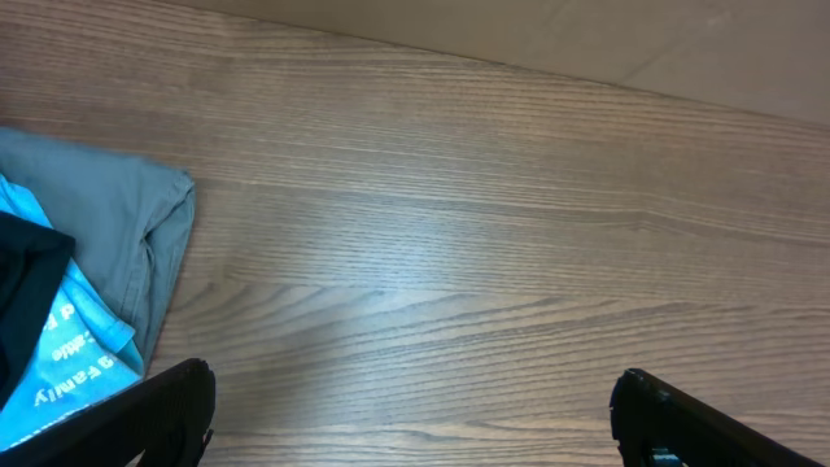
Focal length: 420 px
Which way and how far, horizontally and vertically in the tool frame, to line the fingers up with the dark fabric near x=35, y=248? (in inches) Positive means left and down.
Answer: +8.5, +1.5
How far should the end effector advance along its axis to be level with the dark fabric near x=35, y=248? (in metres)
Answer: 0.137
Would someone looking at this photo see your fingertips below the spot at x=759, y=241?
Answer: yes
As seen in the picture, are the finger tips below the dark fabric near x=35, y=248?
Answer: yes
